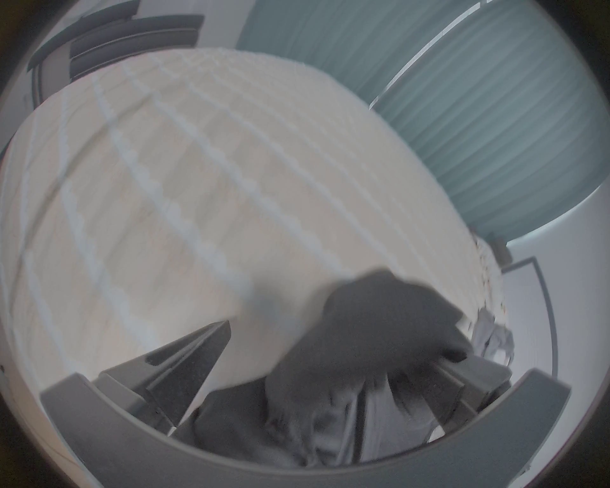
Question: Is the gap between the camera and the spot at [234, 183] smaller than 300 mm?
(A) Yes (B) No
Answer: (A)

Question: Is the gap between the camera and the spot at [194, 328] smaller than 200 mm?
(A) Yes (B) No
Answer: (A)

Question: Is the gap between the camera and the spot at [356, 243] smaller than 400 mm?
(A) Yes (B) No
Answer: (A)

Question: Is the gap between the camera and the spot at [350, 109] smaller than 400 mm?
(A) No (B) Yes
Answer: (A)

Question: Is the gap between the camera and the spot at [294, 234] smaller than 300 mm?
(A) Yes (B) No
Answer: (A)

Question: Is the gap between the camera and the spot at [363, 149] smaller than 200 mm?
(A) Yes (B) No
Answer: (B)

